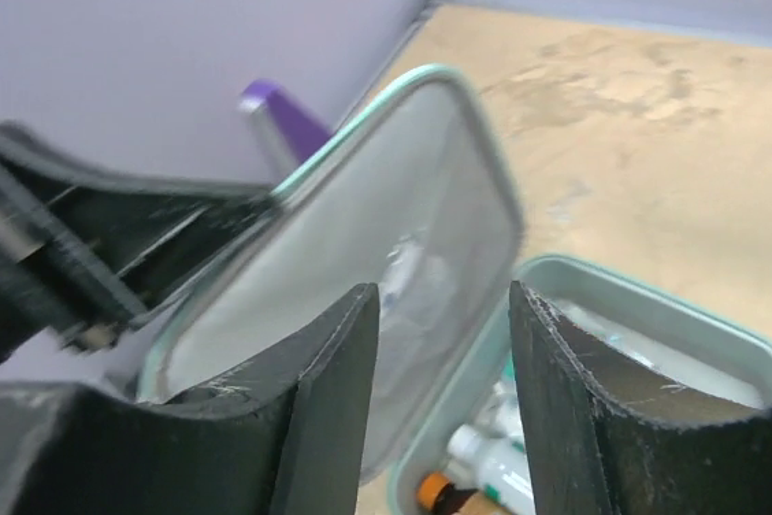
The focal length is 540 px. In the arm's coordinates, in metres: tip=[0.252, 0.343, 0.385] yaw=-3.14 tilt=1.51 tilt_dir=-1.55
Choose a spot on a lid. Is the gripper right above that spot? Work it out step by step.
Lid: pixel (433, 482)
Spot straight below the gripper: (603, 505)
Gap right in the image ≈ -0.127 m
Gap up in the image ≈ 0.017 m
Image right, in the arm's axes = (cos(yaw), sin(yaw)) = (cos(-3.14), sin(-3.14)) = (-1.000, -0.002)
Image up, in the arm's axes = (-sin(yaw), cos(yaw)) = (0.002, -1.000)
Move = gap right × image right + gap up × image up = -0.127 × (-1.000, -0.002) + 0.017 × (0.002, -1.000) = (0.127, -0.017) m
Goal = tip + move = (0.252, 0.343) + (0.127, -0.017) = (0.379, 0.326) m
Length of the move = √(0.127² + (-0.017)²) = 0.128 m
Lined up (within 0.02 m)? 0.128 ≥ 0.02, so no
